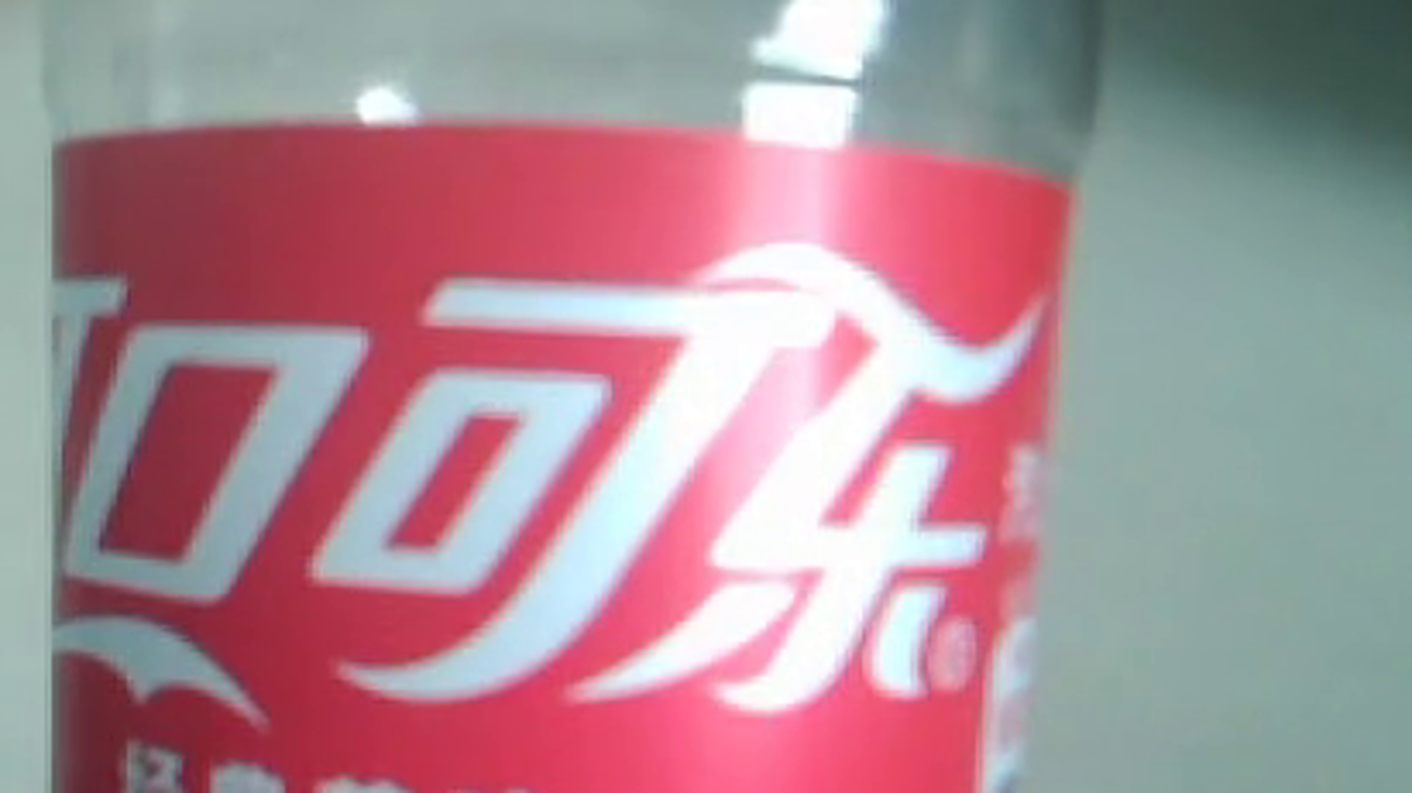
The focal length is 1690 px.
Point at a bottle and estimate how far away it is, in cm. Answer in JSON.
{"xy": [565, 204], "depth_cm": 7.2}
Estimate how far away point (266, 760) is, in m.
0.078
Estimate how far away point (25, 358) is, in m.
0.365
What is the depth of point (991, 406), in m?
0.083
